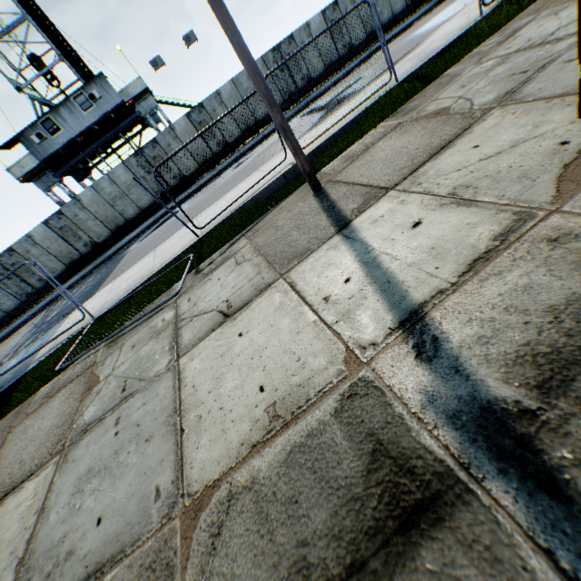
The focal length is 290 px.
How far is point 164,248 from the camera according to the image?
9.98m

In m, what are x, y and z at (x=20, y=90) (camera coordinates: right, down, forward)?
(-19.00, -14.08, 20.44)

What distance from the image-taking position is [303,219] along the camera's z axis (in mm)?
5242

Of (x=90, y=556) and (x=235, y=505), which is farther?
(x=90, y=556)

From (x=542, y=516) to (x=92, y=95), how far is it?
26.2 metres

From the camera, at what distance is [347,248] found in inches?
149

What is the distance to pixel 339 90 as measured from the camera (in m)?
15.4

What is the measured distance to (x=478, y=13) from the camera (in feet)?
31.1

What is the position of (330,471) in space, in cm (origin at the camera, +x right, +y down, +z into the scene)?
(27, 122, 195)

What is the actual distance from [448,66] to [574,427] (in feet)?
29.5

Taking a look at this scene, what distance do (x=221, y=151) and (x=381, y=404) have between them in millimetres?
21177

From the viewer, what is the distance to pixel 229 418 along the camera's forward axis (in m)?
2.78

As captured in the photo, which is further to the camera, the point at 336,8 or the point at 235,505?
the point at 336,8

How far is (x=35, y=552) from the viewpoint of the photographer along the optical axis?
2916 millimetres

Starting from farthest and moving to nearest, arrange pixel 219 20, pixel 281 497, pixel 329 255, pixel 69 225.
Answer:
pixel 69 225
pixel 219 20
pixel 329 255
pixel 281 497

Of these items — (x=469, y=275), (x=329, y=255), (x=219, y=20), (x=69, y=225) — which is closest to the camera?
(x=469, y=275)

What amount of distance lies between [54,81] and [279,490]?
3306 cm

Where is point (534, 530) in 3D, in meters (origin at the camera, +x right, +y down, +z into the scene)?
(1.10, 1.08, 1.31)

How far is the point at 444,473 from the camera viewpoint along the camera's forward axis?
1.62 meters

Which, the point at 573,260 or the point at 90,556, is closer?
the point at 573,260

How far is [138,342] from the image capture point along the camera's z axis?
17.5 ft

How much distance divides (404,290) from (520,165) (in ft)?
6.39

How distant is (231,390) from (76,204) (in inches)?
816
